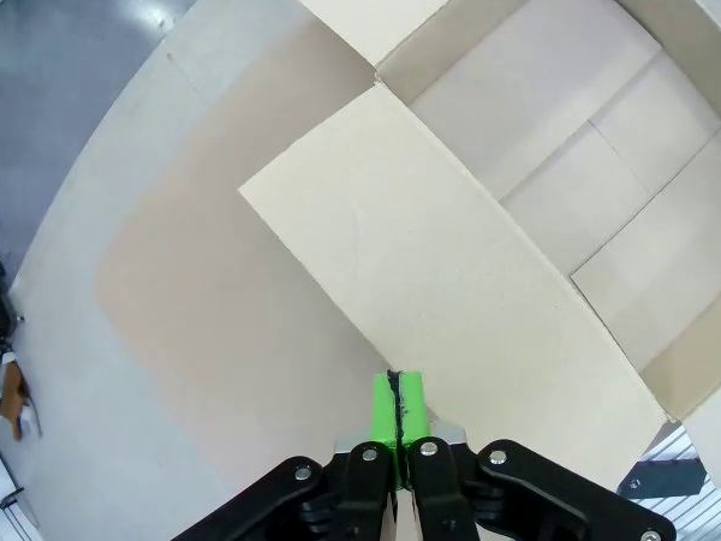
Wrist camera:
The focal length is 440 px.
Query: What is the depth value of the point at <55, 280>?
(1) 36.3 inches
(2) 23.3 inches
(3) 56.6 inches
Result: 2
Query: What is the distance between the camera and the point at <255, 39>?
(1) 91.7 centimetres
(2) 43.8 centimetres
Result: 2
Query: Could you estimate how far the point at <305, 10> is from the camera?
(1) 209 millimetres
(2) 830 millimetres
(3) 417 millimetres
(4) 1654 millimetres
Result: 3
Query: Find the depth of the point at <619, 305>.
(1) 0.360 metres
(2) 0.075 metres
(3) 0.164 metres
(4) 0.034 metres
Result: 1
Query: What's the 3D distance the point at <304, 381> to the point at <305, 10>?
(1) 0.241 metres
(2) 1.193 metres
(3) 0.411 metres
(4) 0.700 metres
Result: 3
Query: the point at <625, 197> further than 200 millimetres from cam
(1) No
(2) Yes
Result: 2
